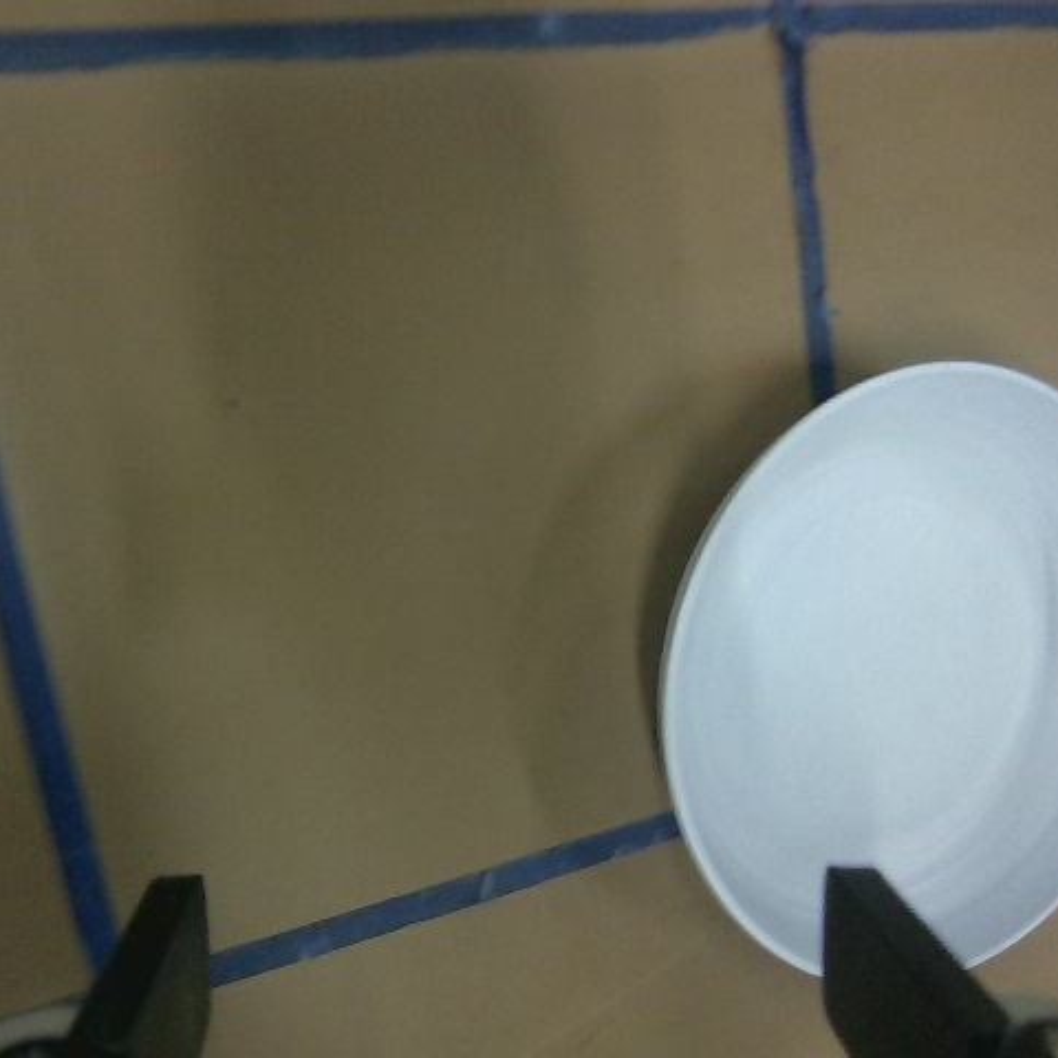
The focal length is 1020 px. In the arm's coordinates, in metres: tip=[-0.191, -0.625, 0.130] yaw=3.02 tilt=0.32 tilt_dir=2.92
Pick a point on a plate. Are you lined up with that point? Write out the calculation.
Plate: pixel (893, 666)
Going straight down, the gripper lands at: (326, 679)
Offset right in the picture ≈ 0.195 m
Offset up in the picture ≈ -0.013 m
Picture right, in the arm's axes = (cos(yaw), sin(yaw)) = (cos(3.02), sin(3.02)) = (-0.993, 0.121)
Picture up, in the arm's axes = (-sin(yaw), cos(yaw)) = (-0.121, -0.993)
Move = offset right · picture right + offset up · picture up = 0.195 · (-0.993, 0.121) + (-0.013) · (-0.121, -0.993) = (-0.192, 0.037) m
Goal = tip + move = (-0.191, -0.625) + (-0.192, 0.037) = (-0.383, -0.588) m
Distance to move = √((-0.192)² + 0.037²) = 0.196 m
Lined up (within 0.02 m)? 0.196 ≥ 0.02, so no
